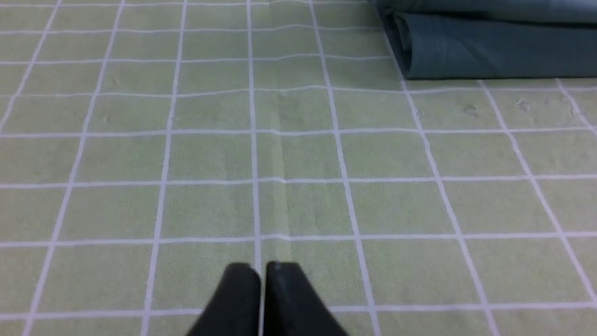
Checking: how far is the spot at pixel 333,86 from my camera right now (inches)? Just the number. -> 15.2
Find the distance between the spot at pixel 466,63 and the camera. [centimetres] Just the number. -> 38.4
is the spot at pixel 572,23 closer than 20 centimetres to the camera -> no
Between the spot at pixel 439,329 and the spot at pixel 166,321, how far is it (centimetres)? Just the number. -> 11.3
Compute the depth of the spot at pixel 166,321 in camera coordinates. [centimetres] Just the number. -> 25.5
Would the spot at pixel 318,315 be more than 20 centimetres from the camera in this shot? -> no
